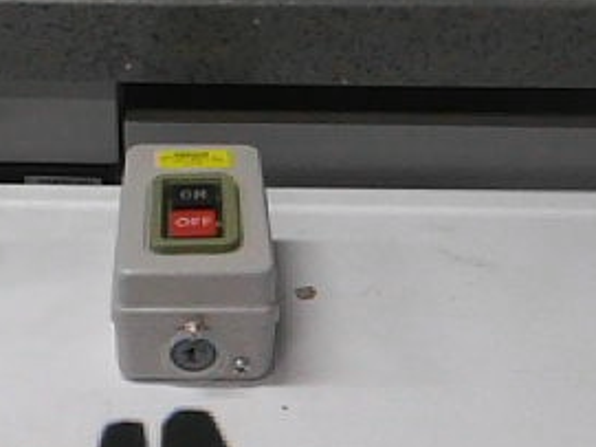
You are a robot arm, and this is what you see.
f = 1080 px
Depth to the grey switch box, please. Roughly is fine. 37 cm or so.
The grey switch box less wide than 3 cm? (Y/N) N
